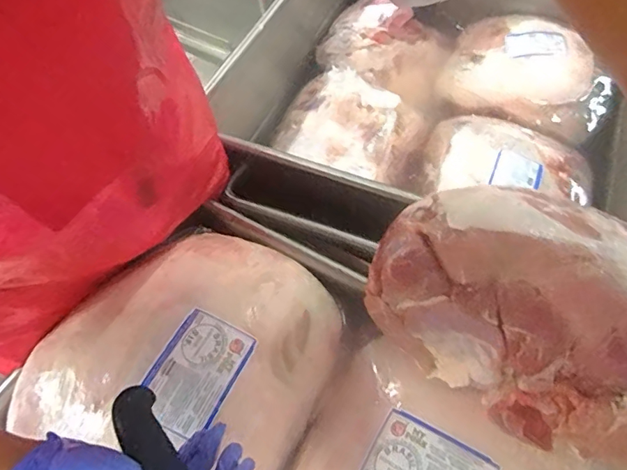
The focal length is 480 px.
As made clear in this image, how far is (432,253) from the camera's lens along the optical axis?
1.236 feet

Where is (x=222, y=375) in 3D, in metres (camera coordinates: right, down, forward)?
(-0.085, 0.133, 0.464)

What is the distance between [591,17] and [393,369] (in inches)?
14.32

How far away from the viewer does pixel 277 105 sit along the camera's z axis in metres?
0.968

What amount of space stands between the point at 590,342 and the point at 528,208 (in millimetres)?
111

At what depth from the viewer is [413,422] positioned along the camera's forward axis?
438 mm

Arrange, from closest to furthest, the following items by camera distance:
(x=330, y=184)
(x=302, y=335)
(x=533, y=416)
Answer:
(x=533, y=416), (x=302, y=335), (x=330, y=184)

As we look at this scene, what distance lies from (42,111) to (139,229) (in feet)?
1.099

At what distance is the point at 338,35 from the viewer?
0.998m

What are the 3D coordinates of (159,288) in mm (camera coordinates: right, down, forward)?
(-160, 56, 516)

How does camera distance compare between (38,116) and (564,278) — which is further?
(564,278)

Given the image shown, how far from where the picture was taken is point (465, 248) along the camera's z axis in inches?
14.27

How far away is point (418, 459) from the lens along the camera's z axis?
418 mm

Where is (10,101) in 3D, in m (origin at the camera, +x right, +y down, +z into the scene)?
(-0.093, -0.041, 0.155)

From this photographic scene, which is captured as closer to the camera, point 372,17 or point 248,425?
point 248,425

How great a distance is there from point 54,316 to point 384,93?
65.6cm

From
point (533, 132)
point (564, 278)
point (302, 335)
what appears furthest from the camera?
point (533, 132)

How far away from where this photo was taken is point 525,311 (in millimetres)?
341

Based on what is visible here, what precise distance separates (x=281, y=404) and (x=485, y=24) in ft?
2.834

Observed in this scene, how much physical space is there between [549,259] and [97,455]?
33.5 centimetres

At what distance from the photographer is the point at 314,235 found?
67.8cm

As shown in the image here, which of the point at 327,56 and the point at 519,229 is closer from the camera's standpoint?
the point at 519,229

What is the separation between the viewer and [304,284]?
55.6 cm
